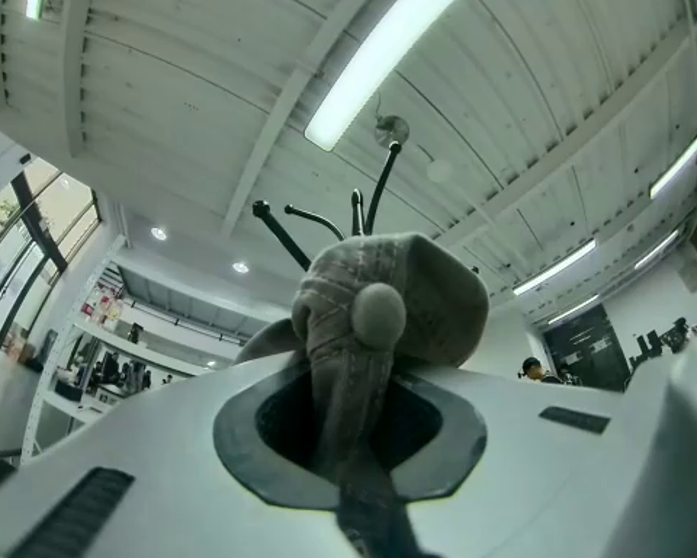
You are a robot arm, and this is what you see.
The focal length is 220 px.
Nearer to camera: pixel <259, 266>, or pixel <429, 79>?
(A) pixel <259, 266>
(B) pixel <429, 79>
(B) pixel <429, 79>
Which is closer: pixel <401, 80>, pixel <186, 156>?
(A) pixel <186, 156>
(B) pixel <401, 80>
(B) pixel <401, 80>
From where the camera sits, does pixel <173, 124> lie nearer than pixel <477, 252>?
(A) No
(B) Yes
(B) Yes
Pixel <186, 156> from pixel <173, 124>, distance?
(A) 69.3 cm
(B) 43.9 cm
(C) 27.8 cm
(C) 27.8 cm
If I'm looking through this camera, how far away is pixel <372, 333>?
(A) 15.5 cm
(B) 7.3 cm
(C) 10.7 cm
(B) 7.3 cm
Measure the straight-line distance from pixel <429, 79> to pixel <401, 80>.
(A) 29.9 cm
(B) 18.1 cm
(B) 18.1 cm
